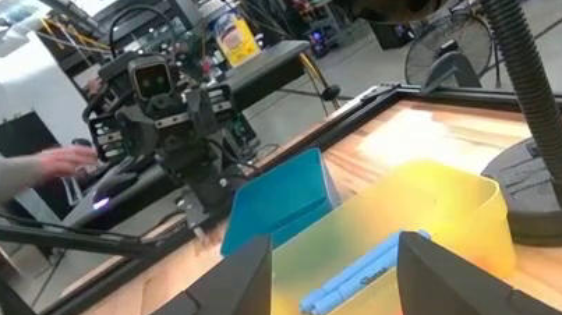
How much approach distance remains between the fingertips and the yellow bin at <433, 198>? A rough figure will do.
29 centimetres.
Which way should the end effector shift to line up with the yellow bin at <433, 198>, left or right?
Right.
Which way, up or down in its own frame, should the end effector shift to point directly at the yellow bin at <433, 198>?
Down.
